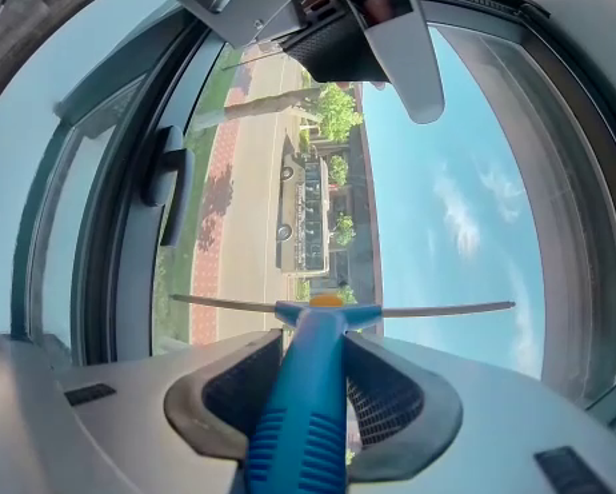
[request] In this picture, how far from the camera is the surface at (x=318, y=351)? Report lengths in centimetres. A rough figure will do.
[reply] 9 centimetres
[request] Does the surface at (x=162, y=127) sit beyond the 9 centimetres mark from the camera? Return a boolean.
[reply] true
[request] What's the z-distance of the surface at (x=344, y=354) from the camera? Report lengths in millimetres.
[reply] 97 millimetres
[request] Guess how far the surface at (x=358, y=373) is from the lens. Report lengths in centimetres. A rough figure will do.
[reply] 8 centimetres
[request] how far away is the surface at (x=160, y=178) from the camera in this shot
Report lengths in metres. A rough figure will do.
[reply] 0.22 metres
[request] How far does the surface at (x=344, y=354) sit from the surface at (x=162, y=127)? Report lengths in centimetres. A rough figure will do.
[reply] 35 centimetres
